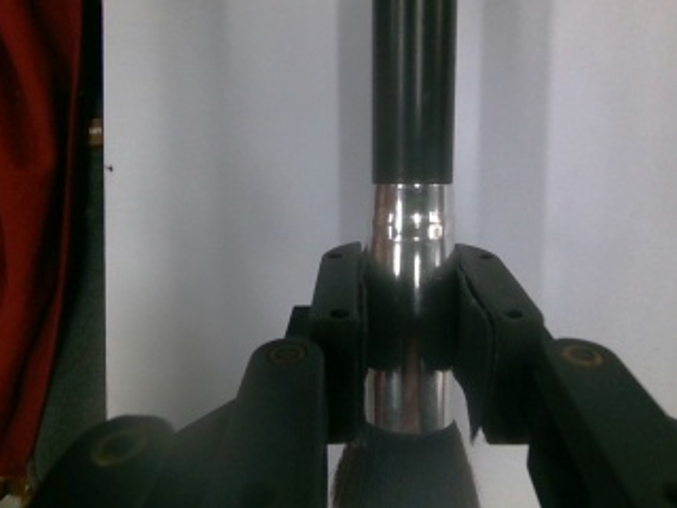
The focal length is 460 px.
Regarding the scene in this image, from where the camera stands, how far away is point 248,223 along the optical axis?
153mm

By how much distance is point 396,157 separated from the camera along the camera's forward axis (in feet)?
0.25

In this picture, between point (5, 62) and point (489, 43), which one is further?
point (5, 62)

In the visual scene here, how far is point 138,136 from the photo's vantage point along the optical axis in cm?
15.5

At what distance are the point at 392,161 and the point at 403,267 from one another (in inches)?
0.71

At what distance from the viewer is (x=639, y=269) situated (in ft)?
0.45

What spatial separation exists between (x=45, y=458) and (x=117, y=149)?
0.20m

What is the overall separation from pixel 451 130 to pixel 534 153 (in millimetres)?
71

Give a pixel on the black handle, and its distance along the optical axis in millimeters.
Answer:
[415, 87], 76 millimeters

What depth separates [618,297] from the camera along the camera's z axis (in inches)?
5.42

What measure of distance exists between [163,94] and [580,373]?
0.15 m

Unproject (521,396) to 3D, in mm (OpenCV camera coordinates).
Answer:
(28, 22, 69)

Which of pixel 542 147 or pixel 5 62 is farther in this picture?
pixel 5 62

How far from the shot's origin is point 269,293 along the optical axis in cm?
15.4

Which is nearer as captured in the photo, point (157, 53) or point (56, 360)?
point (157, 53)

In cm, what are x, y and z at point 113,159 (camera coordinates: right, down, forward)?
(-7.5, -3.1, 15.7)

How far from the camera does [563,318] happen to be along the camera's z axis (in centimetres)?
14.1

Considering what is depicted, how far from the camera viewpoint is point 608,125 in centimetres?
13.3
